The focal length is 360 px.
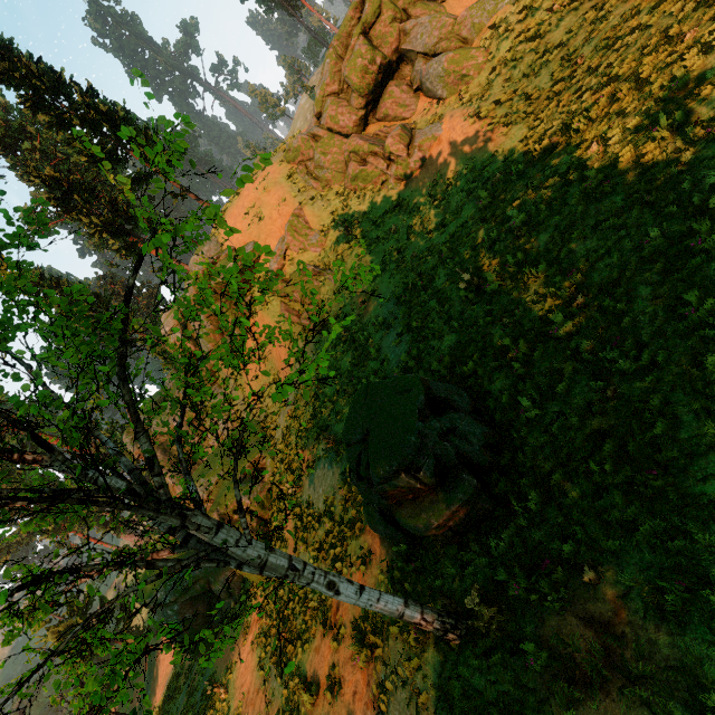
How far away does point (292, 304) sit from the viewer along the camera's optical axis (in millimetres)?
18969

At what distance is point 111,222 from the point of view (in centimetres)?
2956

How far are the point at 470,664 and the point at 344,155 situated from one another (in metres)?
18.9

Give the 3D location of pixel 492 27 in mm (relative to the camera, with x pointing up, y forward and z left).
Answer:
(12957, 14031, -5284)

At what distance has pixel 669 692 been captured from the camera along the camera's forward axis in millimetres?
4363

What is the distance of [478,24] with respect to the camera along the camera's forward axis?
47.5ft

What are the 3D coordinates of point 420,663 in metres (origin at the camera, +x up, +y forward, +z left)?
(-6.03, 7.06, -1.25)

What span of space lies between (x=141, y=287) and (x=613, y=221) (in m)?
68.7

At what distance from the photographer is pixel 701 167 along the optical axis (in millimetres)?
6777

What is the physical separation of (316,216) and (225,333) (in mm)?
9130

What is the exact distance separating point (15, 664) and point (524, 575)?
119 meters

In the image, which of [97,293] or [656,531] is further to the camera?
[97,293]

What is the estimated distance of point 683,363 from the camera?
5.78 metres

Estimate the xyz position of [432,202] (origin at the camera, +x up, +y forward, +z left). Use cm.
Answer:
(620, 1433, -302)

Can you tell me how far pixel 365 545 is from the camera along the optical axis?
32.1ft

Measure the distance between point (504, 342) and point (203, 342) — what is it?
1885 centimetres

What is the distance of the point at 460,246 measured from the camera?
1226cm

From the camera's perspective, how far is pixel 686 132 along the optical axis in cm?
722

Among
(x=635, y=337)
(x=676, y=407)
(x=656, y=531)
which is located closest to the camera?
(x=656, y=531)

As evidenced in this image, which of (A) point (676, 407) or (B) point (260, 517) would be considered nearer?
(A) point (676, 407)

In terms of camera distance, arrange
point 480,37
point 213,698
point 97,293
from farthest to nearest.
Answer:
point 97,293 → point 213,698 → point 480,37

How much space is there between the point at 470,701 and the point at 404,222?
14.9 m

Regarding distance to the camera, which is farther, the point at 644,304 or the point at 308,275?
the point at 644,304
